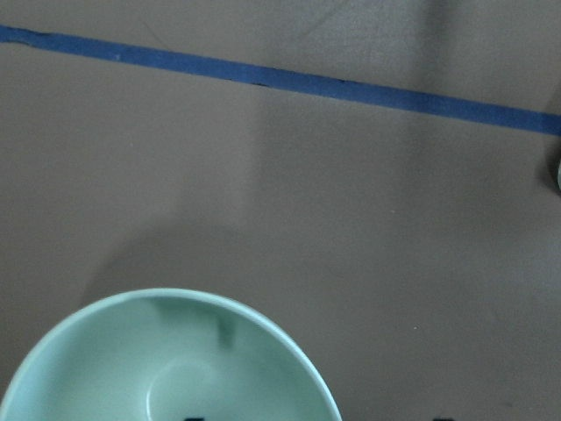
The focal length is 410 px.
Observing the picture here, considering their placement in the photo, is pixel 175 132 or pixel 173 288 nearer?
pixel 173 288

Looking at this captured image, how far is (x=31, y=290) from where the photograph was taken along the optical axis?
210 mm

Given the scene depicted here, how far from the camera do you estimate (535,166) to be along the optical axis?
19.6 centimetres

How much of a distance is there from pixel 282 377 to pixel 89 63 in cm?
18.6

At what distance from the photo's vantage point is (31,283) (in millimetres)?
210

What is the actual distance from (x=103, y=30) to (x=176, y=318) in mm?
152

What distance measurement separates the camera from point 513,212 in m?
0.20

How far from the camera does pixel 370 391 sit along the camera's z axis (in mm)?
199

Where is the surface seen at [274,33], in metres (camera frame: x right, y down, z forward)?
(-0.003, -0.089, 0.205)

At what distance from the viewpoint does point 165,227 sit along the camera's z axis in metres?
0.21

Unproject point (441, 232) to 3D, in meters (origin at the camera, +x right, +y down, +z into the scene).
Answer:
(0.078, 0.012, 0.198)

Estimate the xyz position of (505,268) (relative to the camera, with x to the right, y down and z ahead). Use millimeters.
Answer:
(108, 29, 196)

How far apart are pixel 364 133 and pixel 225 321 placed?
0.373ft

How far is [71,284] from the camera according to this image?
0.21 metres

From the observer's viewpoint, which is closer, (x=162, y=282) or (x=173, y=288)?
(x=173, y=288)

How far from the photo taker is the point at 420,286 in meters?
0.20

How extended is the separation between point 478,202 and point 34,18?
9.70 inches

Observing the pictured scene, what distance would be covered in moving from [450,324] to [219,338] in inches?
4.42

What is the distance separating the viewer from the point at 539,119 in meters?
0.20

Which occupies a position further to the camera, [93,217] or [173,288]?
[93,217]

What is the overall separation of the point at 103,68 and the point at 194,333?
0.14 meters
